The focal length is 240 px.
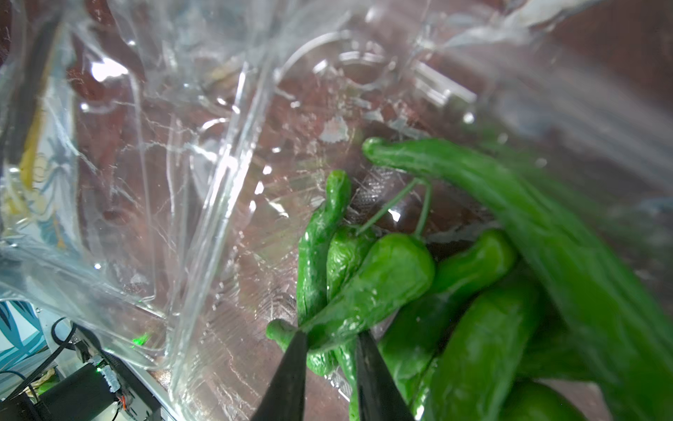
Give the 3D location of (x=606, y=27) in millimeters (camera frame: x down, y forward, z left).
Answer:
(-44, 62, -69)

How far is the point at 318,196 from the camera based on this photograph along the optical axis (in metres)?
0.113

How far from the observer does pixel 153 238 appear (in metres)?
0.194

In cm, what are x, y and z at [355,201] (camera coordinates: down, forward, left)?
(-0.4, 10.5, -0.8)

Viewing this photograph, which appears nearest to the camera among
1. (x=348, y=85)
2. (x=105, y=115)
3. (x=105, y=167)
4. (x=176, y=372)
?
(x=348, y=85)

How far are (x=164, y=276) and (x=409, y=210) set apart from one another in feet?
0.705

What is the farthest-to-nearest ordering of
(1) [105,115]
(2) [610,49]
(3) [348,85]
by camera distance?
(1) [105,115] > (3) [348,85] > (2) [610,49]

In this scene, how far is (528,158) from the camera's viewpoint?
0.076m

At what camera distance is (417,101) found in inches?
3.32

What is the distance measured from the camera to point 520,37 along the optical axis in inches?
2.70

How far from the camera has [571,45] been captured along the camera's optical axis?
6.5 centimetres

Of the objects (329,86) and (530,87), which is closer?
(530,87)

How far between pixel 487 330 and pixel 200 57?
0.163m

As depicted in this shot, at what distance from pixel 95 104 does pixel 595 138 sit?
0.929ft

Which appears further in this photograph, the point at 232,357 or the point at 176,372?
the point at 176,372

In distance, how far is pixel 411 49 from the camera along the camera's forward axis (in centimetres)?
8.0

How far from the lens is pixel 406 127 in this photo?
0.290 feet

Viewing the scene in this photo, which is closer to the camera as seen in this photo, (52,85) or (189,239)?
(189,239)

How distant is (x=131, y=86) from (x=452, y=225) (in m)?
0.205

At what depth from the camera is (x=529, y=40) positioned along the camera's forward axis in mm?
68

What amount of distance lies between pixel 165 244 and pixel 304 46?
0.580 ft

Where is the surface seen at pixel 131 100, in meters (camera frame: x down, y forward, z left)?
(-0.069, 0.154, 0.137)

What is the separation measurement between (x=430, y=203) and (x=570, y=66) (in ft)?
0.169
